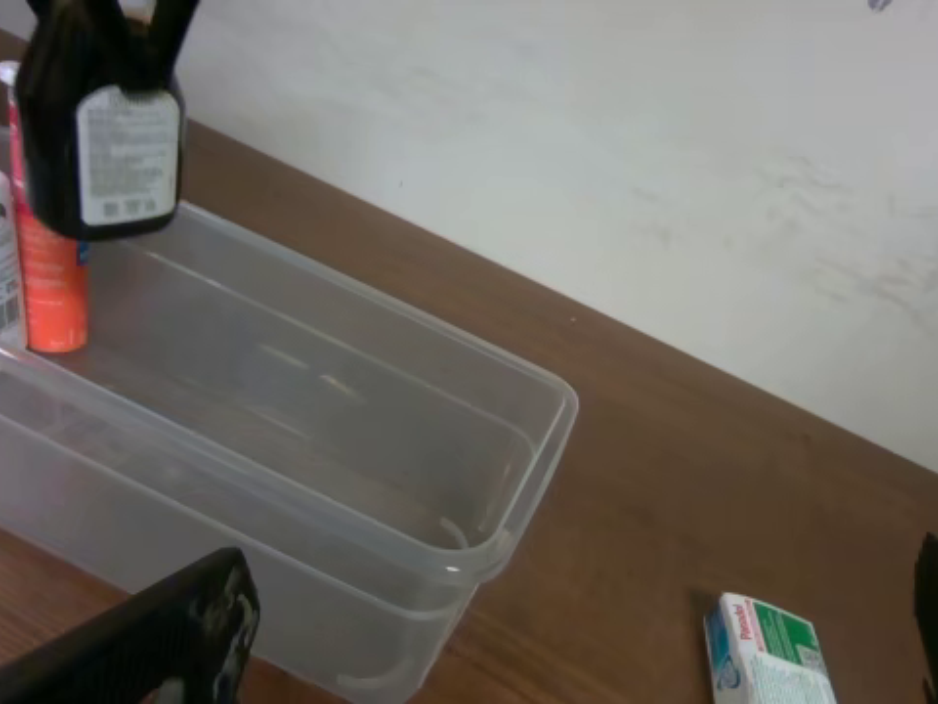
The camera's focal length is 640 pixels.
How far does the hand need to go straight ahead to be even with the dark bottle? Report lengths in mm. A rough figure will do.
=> Roughly 160 mm
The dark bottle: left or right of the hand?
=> Left
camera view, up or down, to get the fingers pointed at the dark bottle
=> Up
